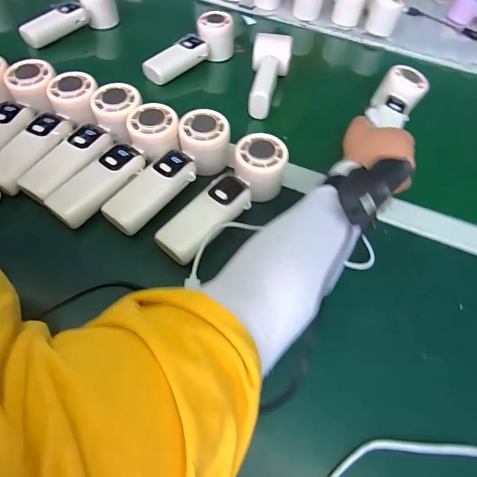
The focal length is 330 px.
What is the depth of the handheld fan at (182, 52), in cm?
52.1
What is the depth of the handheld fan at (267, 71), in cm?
49.6
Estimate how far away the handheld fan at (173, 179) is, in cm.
35.5
